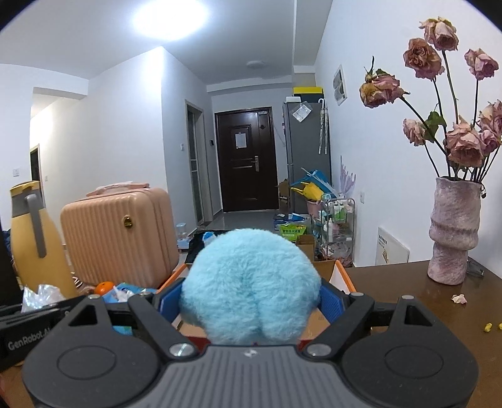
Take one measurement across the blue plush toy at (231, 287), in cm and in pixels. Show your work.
True span ~ 8.2 cm
Edge pixels: (180, 287), (321, 287)
Span in pixels = 321 - 180 = 141 px
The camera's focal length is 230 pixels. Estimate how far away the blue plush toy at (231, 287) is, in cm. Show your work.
Distance = focal length * true span / span in pixels = 230 * 8.2 / 141 = 13.4 cm
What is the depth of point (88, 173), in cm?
272.1
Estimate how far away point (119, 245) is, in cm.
46.5
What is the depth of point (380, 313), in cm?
8.7
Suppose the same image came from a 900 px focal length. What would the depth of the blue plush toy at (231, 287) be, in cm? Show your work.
Distance = focal length * true span / span in pixels = 900 * 8.2 / 141 = 52.3 cm
